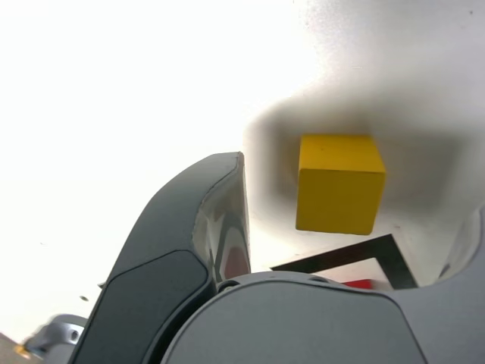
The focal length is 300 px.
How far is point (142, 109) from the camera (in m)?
0.188
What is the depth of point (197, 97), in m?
0.176
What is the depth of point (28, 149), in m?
0.228
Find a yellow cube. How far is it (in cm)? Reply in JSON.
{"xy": [342, 170], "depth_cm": 13.6}
